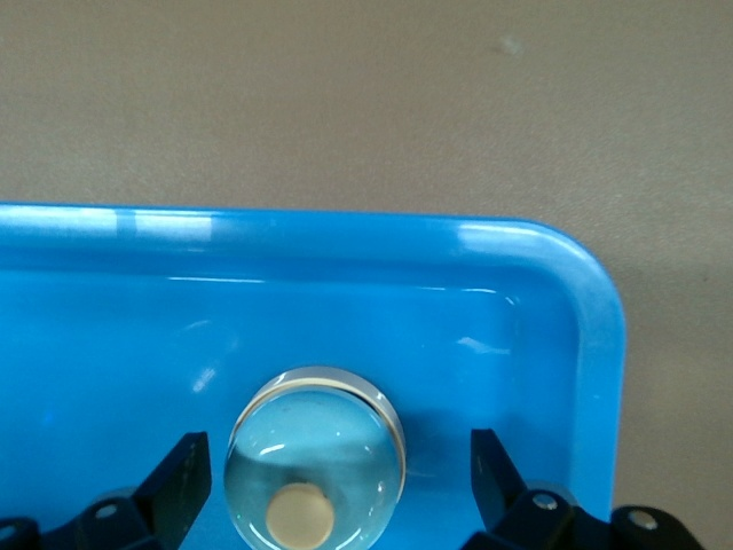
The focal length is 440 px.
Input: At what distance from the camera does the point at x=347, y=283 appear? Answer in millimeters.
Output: ~160 millimeters
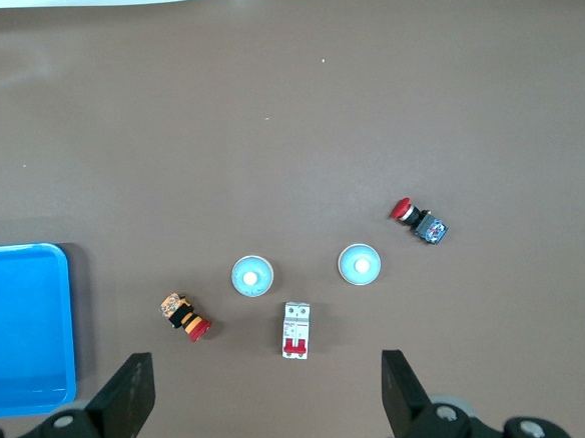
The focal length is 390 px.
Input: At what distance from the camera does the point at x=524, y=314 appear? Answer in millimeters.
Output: ~589 millimeters
